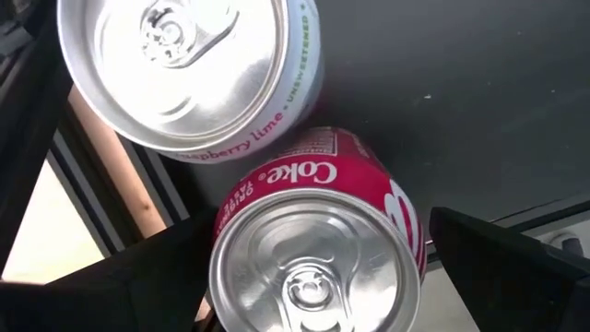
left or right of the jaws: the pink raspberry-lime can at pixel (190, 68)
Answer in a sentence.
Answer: From the hand's current position, the pink raspberry-lime can at pixel (190, 68) is to the left.
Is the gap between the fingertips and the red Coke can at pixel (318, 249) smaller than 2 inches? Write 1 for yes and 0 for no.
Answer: 1
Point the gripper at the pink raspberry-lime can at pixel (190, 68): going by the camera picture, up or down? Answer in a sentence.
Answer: The gripper, to aim squarely at the pink raspberry-lime can at pixel (190, 68), must move in the image up.
